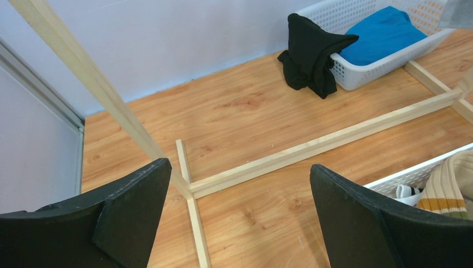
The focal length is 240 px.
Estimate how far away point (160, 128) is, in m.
0.593
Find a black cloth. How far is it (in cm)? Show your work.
Location: (312, 47)
Endpoints: (301, 88), (322, 29)
Size in the image = √((322 − 301)² + (88 − 29)²) = 63 px
Actual size ≈ 14.1 cm
Distance = focal length × actual size / size in the image = 240 × 14.1 / 63 = 53.7 cm
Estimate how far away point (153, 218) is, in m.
0.123
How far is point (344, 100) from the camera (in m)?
0.567
